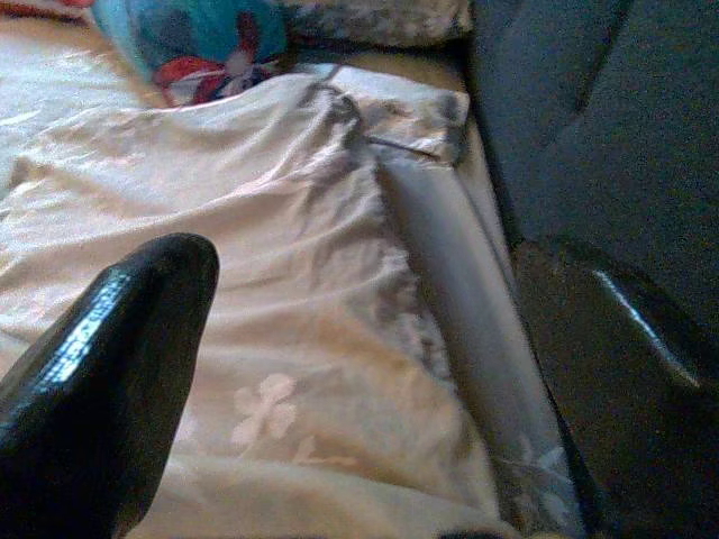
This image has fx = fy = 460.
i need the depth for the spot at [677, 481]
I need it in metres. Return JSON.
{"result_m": 0.059}
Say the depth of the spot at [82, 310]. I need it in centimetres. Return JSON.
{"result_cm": 6.3}
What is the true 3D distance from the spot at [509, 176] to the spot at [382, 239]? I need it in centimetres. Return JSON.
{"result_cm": 24.1}
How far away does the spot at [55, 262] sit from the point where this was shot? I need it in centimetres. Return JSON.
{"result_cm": 34.6}
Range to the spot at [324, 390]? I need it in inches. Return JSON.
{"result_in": 9.8}
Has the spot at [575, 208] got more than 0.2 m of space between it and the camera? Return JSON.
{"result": true}
